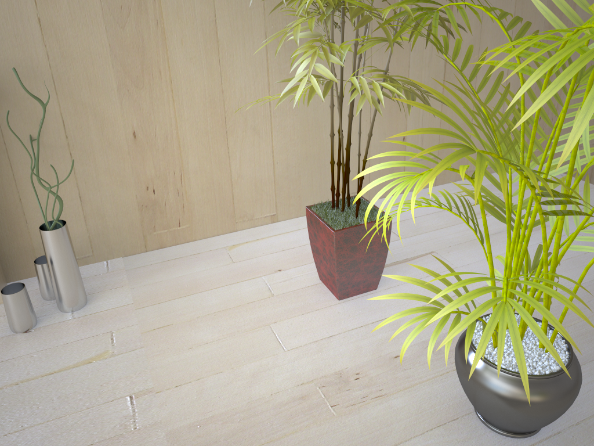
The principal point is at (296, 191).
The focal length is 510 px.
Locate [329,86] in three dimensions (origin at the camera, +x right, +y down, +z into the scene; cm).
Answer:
(9, -29, 141)

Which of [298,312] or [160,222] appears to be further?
[160,222]

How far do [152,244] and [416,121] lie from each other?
1.23 m

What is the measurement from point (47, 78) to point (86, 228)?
1.77 ft

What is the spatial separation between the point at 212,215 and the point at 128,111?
0.51 metres

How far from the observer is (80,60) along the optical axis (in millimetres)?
1646

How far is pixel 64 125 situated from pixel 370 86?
3.83 ft

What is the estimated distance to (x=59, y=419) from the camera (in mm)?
1230

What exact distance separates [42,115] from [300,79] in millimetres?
762

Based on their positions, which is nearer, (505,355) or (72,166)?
(505,355)

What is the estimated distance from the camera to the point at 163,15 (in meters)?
1.70

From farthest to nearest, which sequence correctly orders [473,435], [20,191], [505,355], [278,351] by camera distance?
[20,191]
[278,351]
[473,435]
[505,355]

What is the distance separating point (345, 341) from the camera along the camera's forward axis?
1446mm

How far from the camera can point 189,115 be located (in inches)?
72.9

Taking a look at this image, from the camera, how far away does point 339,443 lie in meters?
1.14

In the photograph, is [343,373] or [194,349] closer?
[343,373]

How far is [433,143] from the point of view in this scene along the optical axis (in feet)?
7.71

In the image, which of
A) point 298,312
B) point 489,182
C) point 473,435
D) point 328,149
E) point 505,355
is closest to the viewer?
point 505,355

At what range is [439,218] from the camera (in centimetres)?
213

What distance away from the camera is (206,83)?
1.83 m

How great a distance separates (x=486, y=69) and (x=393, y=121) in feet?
1.70

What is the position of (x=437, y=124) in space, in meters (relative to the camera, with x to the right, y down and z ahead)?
(0.63, -0.31, 2.32)

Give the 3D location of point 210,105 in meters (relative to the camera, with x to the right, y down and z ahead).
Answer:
(-0.32, -0.32, 1.87)
